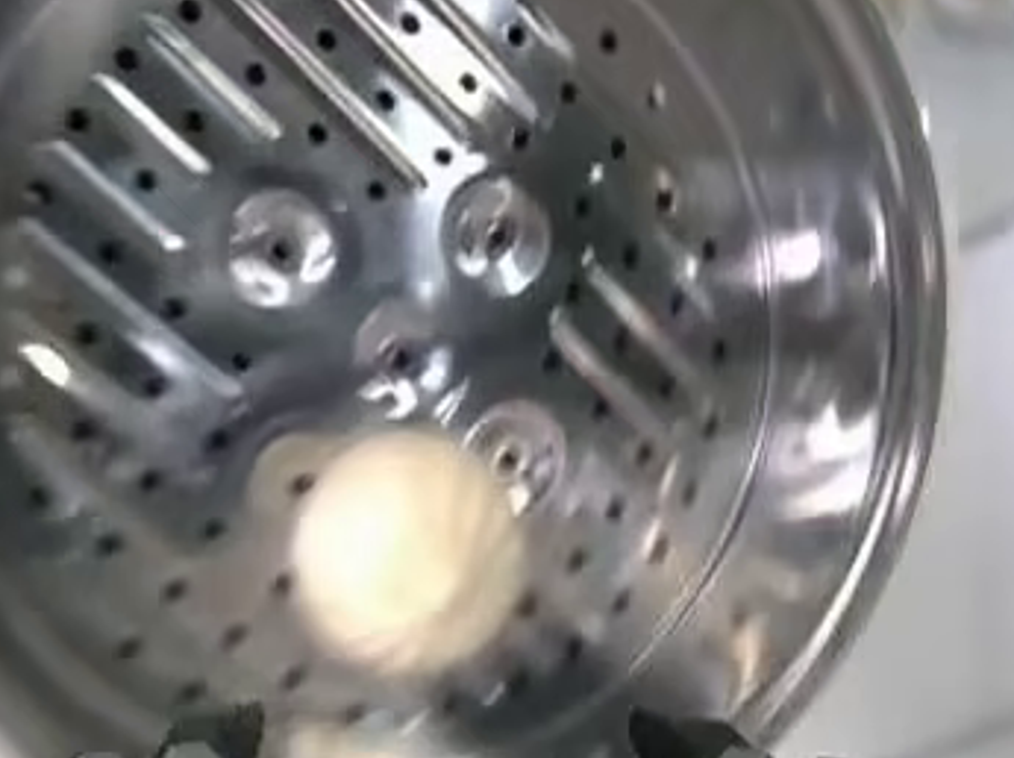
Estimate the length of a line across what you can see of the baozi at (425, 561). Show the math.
Physical size: about 7.4 cm
Endpoints: (295, 507), (511, 598)
Size in the image = sqrt((511 - 295)^2 + (598 - 507)^2) = 234 px
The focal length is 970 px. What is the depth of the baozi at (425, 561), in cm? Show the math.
Distance from the camera = focal length * physical size / size in the image = 970 * 7.4 / 234 = 30.7 cm
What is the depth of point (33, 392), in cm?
28.2
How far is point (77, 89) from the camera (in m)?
0.271
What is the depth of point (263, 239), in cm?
29.5
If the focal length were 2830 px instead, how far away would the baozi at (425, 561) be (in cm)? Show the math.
Distance from the camera = focal length * physical size / size in the image = 2830 * 7.4 / 234 = 89.5 cm
